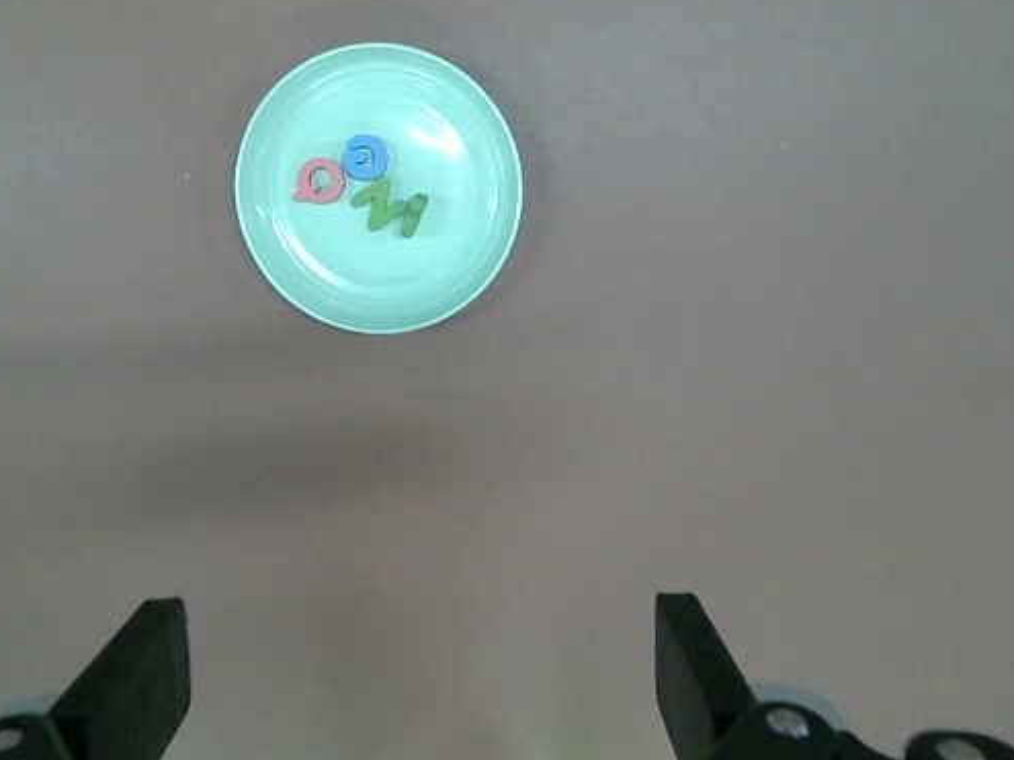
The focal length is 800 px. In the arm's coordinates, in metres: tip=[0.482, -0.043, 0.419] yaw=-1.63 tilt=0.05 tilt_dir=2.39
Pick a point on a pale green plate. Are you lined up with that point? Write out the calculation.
Pale green plate: at (375, 271)
Spot straight below the gripper: (473, 312)
Gap right in the picture: about -0.070 m
Gap up in the picture: about 0.031 m
Picture right, in the arm's axes = (cos(yaw), sin(yaw)) = (cos(-1.63), sin(-1.63)) = (-0.059, -0.998)
Picture up, in the arm's axes = (-sin(yaw), cos(yaw)) = (0.998, -0.059)
Move = gap right * picture right + gap up * picture up = -0.070 * (-0.059, -0.998) + 0.031 * (0.998, -0.059) = (0.035, 0.068) m
Goal = tip + move = (0.482, -0.043) + (0.035, 0.068) = (0.517, 0.025) m
Length of the move = sqrt(0.035^2 + 0.068^2) = 0.076 m
Lined up (within 0.02 m)? 0.076 >= 0.02, so no
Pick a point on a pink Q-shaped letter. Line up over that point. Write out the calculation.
Pink Q-shaped letter: at (308, 189)
Spot straight below the gripper: (473, 312)
Gap right in the picture: about -0.116 m
Gap up in the picture: about 0.090 m
Picture right, in the arm's axes = (cos(yaw), sin(yaw)) = (cos(-1.63), sin(-1.63)) = (-0.059, -0.998)
Picture up, in the arm's axes = (-sin(yaw), cos(yaw)) = (0.998, -0.059)
Move = gap right * picture right + gap up * picture up = -0.116 * (-0.059, -0.998) + 0.090 * (0.998, -0.059) = (0.097, 0.110) m
Goal = tip + move = (0.482, -0.043) + (0.097, 0.110) = (0.579, 0.067) m
Length of the move = sqrt(0.097^2 + 0.110^2) = 0.147 m
Lined up to begin with (within 0.02 m)? 0.147 >= 0.02, so no
